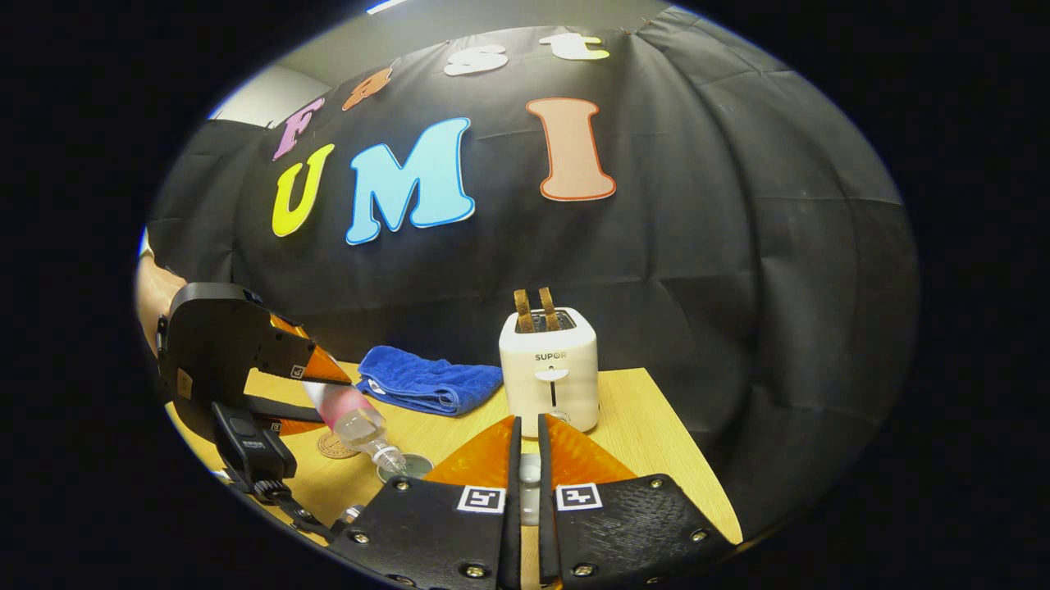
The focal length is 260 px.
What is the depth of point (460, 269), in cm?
52.4
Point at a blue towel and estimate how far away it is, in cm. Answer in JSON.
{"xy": [443, 388], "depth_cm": 41.0}
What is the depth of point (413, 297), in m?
0.547
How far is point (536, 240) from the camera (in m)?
0.503
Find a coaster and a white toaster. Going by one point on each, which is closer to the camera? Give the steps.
Coaster: at (333, 443), depth ≈ 25.9 cm
White toaster: at (548, 359), depth ≈ 28.9 cm
Depths: 25.9 < 28.9
Closer to the camera: coaster
